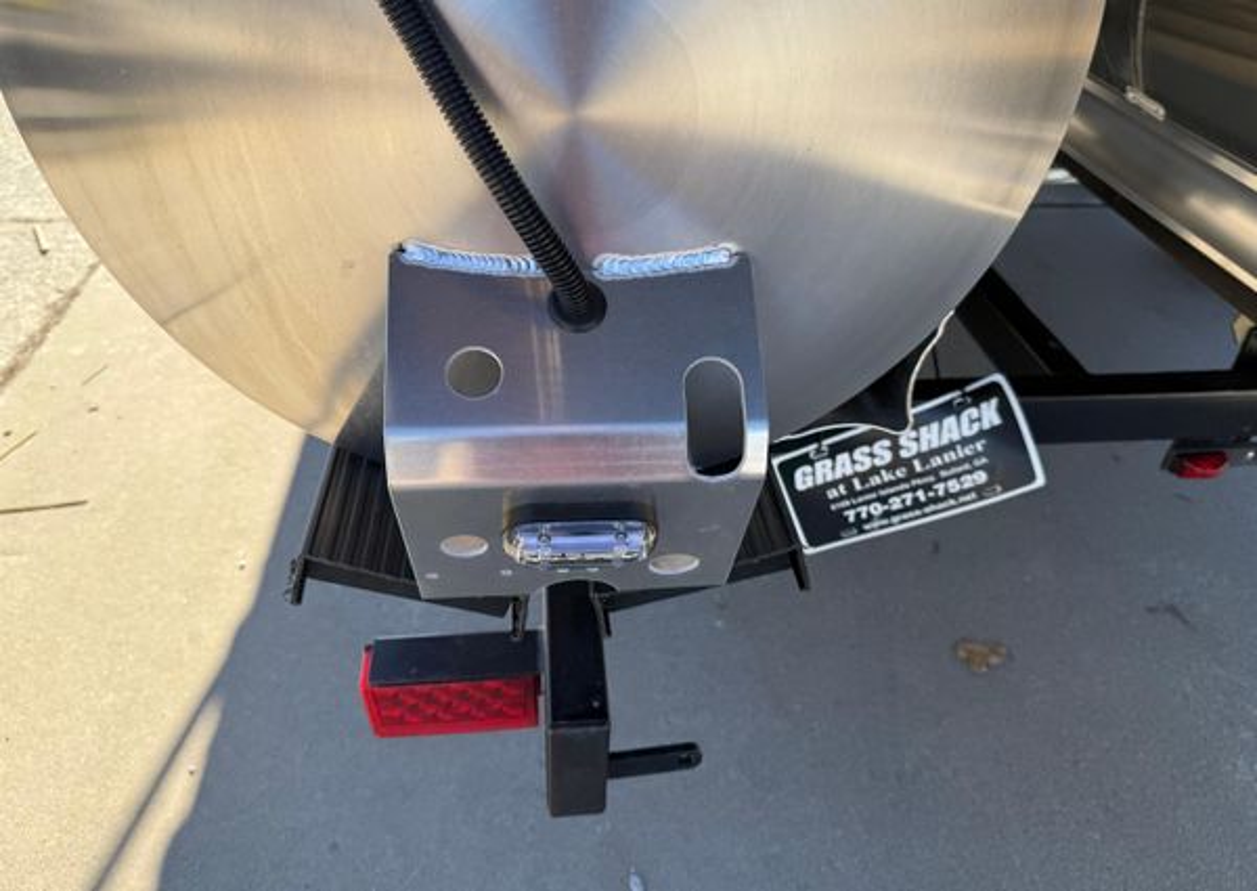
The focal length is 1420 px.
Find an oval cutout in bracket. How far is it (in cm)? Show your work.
Location: (715, 418)
Opposite edges: (713, 357), (717, 474)
Apparent size = sqrt((717 - 713)^2 + (474 - 357)^2) = 117 px
True size ≈ 9.5 cm
Distance = focal length * true size / apparent size = 1420 * 9.5 / 117 = 115.3 cm
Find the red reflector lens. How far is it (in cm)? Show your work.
Location: (449, 705)
Opposite edges: (363, 701), (535, 705)
Apparent size = sqrt((535 - 363)^2 + (705 - 701)^2) = 172 px
True size ≈ 17.9 cm
Distance = focal length * true size / apparent size = 1420 * 17.9 / 172 = 147.8 cm
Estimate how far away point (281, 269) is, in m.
1.10
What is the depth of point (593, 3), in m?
0.98
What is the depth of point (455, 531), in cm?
111.0
